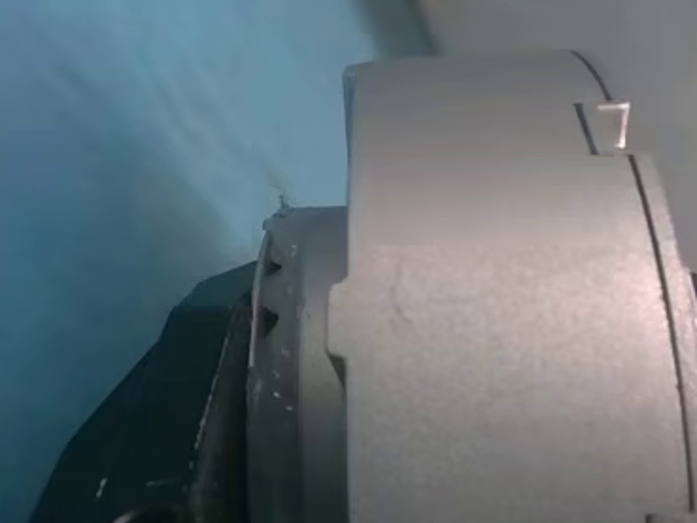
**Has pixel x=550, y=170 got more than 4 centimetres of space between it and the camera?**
yes

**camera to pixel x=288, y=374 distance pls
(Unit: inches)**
2.8 inches

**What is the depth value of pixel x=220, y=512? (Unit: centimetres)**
6.9 centimetres

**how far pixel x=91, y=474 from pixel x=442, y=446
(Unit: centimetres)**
3.1 centimetres

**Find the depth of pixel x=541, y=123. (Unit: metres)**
0.077 metres

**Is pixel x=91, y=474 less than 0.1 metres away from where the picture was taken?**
yes

